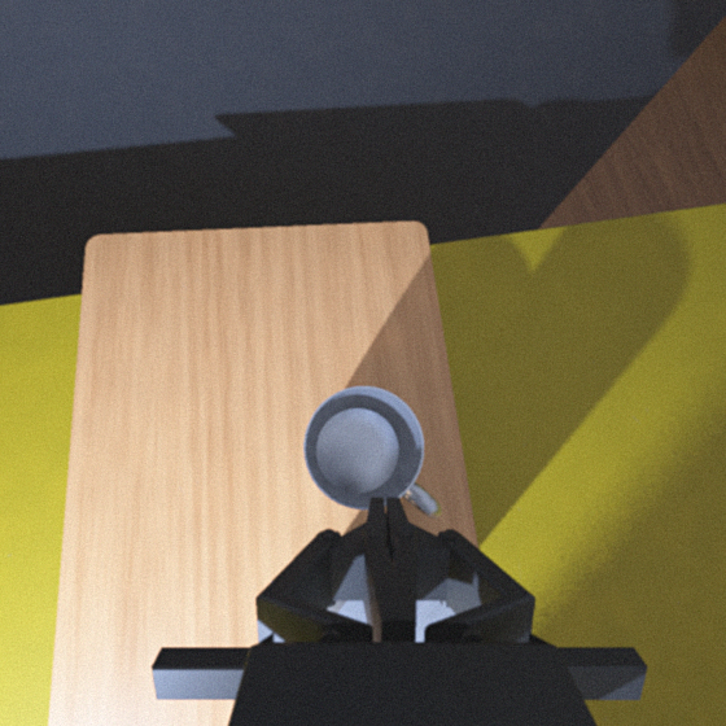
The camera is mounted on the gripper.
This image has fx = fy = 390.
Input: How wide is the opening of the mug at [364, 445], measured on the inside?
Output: approximately 68 mm
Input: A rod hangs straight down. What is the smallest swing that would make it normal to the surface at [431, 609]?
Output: approximately 0°
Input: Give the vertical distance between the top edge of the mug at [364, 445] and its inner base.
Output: approximately 58 mm
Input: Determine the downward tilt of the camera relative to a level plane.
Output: approximately 75°
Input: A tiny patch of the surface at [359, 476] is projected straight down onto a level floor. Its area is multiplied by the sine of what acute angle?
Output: approximately 90°
